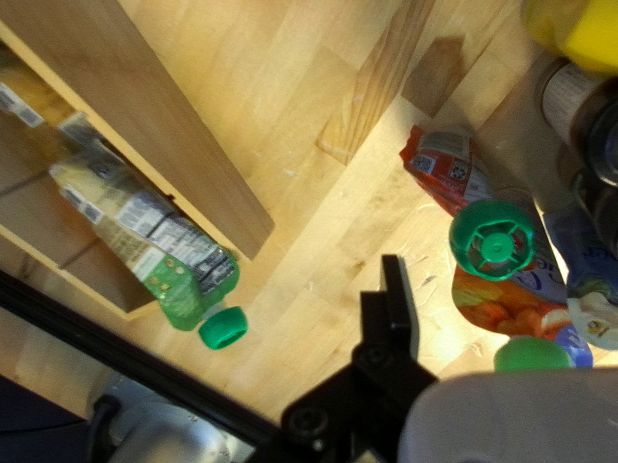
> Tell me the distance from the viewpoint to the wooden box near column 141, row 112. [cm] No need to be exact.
28
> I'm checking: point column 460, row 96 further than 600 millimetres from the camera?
no
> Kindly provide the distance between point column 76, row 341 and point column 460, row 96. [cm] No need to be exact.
40
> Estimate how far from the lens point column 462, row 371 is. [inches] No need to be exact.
15
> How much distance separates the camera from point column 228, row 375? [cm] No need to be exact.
45
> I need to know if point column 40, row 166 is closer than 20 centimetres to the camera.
no
